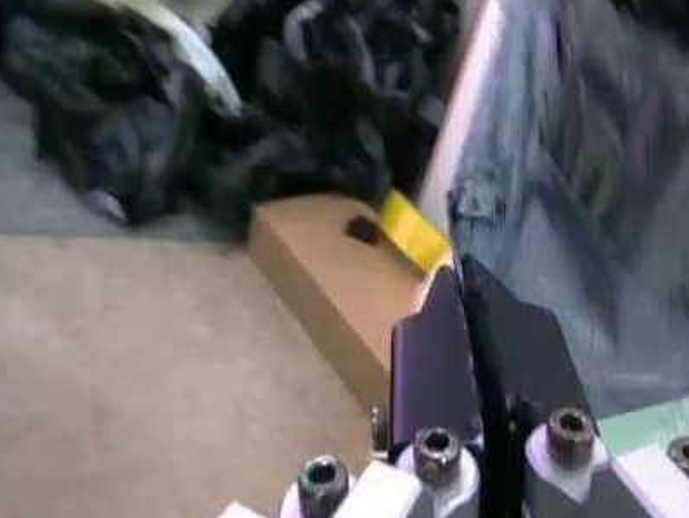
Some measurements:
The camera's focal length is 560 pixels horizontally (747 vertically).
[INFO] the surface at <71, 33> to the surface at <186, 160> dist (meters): 0.169
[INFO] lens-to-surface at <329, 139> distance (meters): 0.818
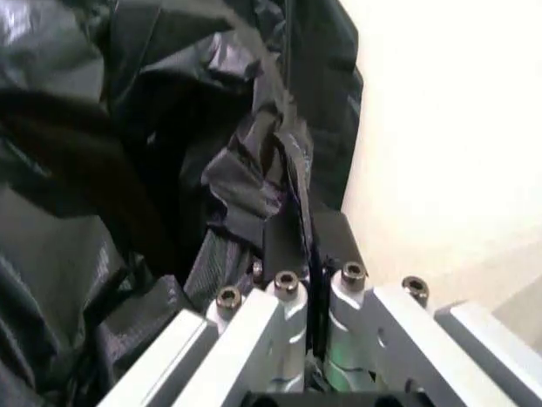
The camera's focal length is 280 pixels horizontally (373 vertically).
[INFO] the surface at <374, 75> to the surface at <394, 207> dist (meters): 0.163
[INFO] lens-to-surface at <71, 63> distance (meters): 0.190
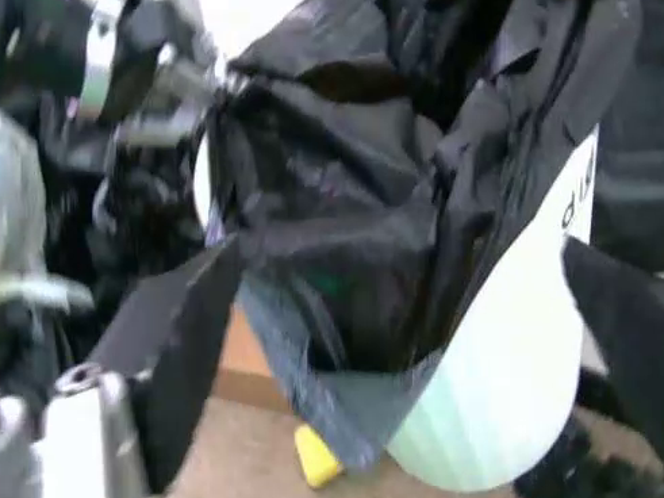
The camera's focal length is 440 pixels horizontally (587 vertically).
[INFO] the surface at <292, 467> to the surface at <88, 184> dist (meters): 0.602
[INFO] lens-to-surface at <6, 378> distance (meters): 0.698
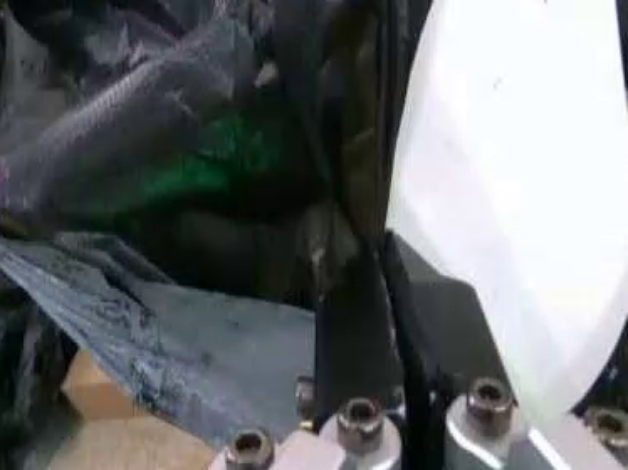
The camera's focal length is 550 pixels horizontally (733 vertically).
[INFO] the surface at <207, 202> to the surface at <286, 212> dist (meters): 0.020
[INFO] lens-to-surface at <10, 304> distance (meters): 0.770
